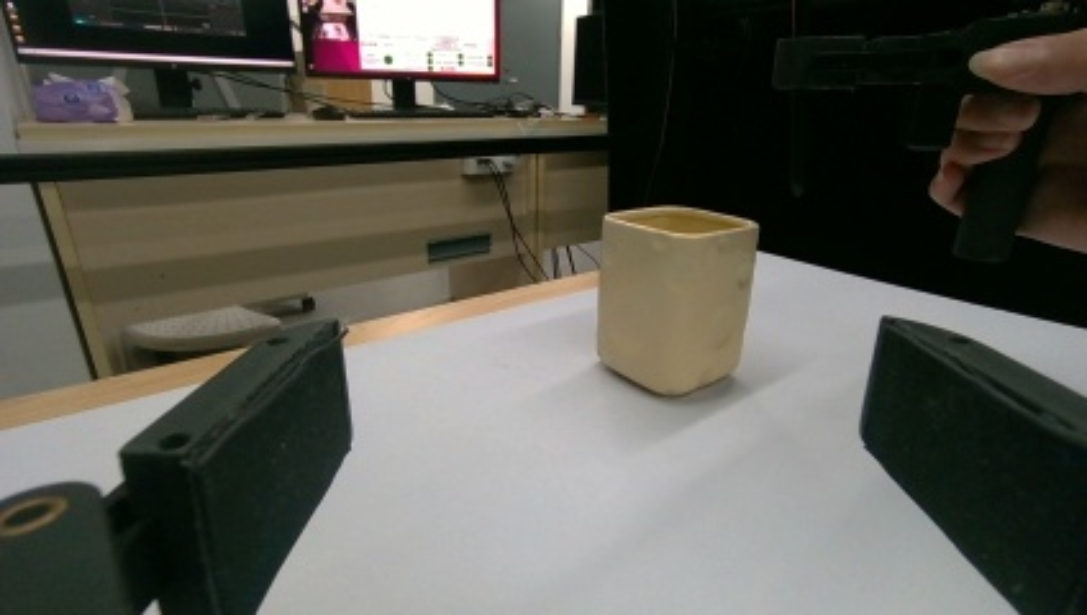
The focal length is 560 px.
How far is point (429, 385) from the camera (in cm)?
37.8
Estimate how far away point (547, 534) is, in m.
0.250
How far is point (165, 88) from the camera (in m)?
1.499
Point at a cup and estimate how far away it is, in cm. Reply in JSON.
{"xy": [680, 301], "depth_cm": 33.3}
